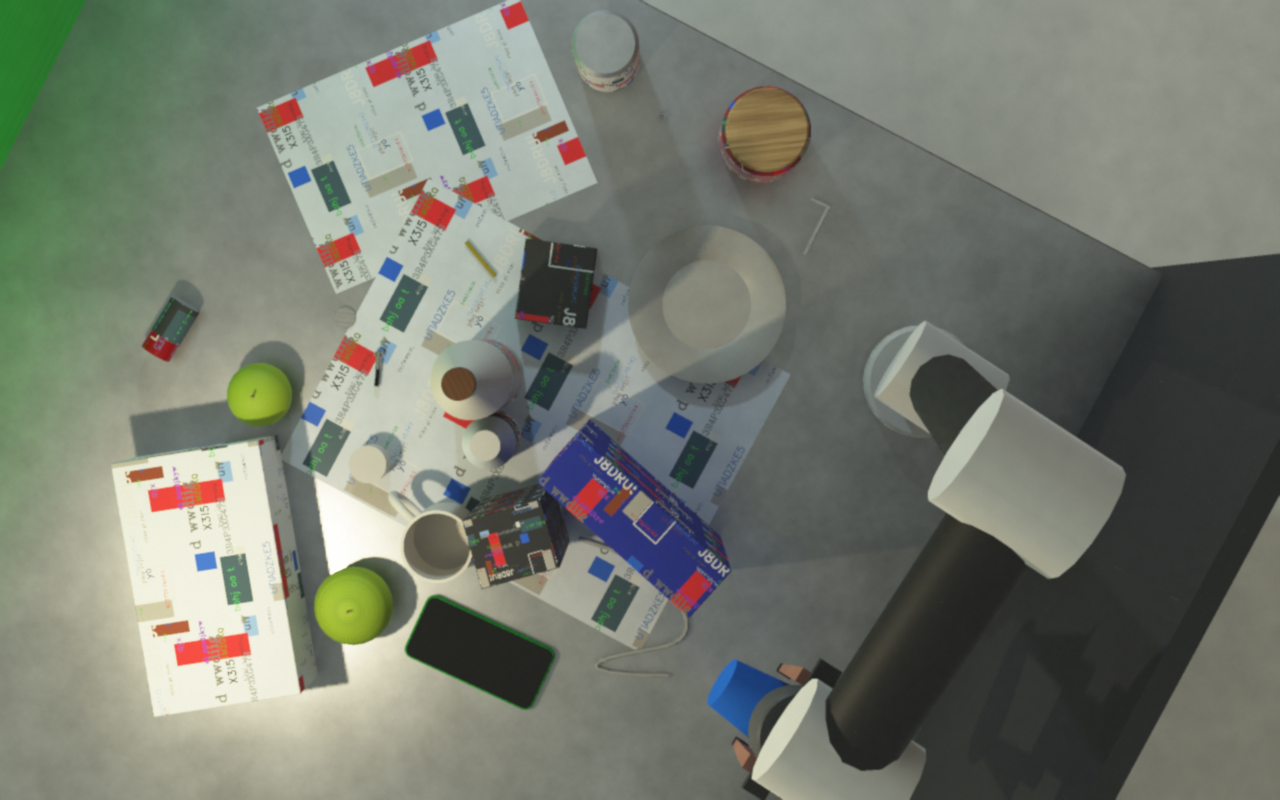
What's the distance from my viewpoint to the box @ column 215, row 575, in cm? Roughly is fine. Spell it out. -> One hundred ninety centimetres.
How distant is the cylinder @ column 369, row 463 from the jar @ column 764, row 134, in cm? Roughly is fine. Spell it out. -> Fifty-three centimetres.
Check which of the jar @ column 764, row 134 and the spot at pixel column 786, row 717 is farther from the camera. -> The jar @ column 764, row 134.
Looking at this photo, what's the depth of the cylinder @ column 369, row 463, in cm? Roughly is fine. Spell it out. -> One hundred ninety-six centimetres.
I'd like the distance from the camera to the spot at pixel column 202, row 615. (in cm) Roughly is fine. Spell it out. -> One hundred ninety centimetres.
What's the z-distance of the spot at pixel column 589, row 707 from the camera, in cm? Roughly is fine. Spell it out. -> Two hundred centimetres.
